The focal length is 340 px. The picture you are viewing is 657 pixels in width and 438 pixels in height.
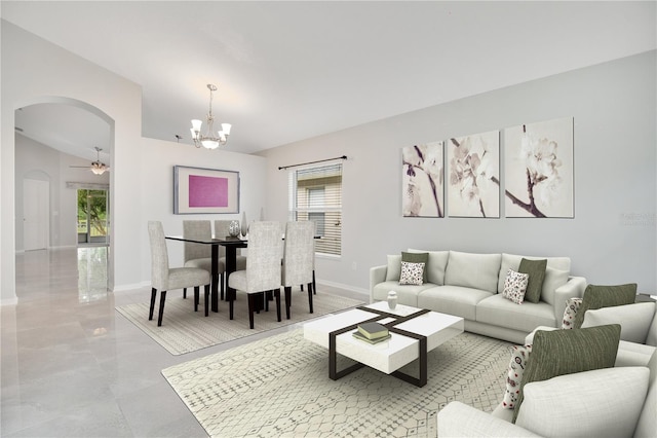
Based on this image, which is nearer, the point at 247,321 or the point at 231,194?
the point at 247,321

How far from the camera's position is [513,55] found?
10.6 feet

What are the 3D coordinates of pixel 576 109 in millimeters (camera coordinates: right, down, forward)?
(2434, -1073, 3301)

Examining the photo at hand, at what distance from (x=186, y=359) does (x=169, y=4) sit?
11.4 ft

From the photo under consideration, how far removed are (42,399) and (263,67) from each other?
3892 millimetres

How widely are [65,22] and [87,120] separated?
3.57 meters

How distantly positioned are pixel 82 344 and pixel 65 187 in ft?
33.7

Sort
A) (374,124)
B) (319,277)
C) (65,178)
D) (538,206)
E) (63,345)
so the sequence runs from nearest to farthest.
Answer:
(63,345)
(538,206)
(374,124)
(319,277)
(65,178)

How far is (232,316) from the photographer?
379cm

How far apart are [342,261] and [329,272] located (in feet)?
1.29

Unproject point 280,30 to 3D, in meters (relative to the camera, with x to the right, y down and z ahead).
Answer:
(-0.50, -1.98, 3.53)

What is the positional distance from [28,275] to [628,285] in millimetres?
8569

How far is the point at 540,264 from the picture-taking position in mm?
3139

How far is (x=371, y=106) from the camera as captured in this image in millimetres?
4707

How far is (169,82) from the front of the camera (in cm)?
514

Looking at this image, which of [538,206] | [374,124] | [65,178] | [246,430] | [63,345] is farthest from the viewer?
[65,178]

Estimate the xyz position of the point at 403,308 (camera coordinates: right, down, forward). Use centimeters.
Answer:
(68, 81, 304)

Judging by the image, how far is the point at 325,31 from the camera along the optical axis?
3416 millimetres

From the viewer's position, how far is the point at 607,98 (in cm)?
313

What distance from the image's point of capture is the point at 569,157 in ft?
11.0

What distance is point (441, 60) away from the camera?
3494mm

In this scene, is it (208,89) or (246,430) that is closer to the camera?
(246,430)

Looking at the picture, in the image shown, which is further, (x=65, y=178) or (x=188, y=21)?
(x=65, y=178)
